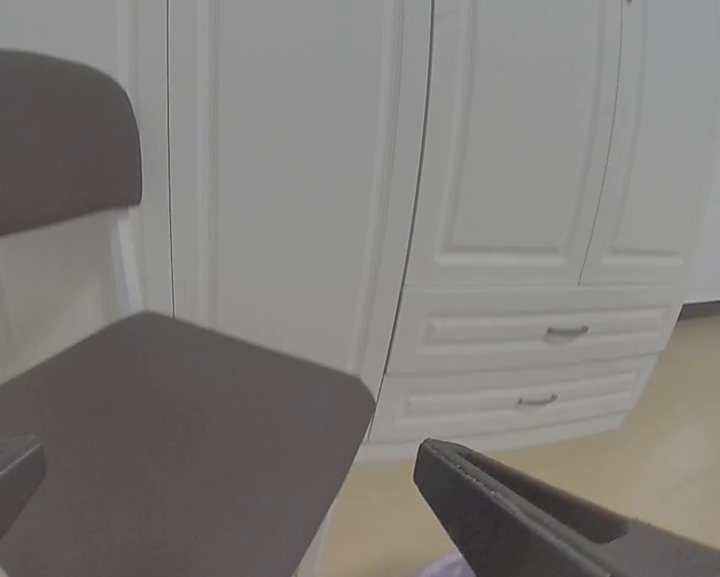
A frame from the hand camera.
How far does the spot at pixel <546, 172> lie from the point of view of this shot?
28.9 inches.
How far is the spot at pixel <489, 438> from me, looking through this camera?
39.4 inches.
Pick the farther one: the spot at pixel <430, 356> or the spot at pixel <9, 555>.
The spot at pixel <430, 356>.
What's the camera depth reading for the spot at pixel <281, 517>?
12.1 inches.
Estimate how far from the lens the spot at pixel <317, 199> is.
25.4 inches.
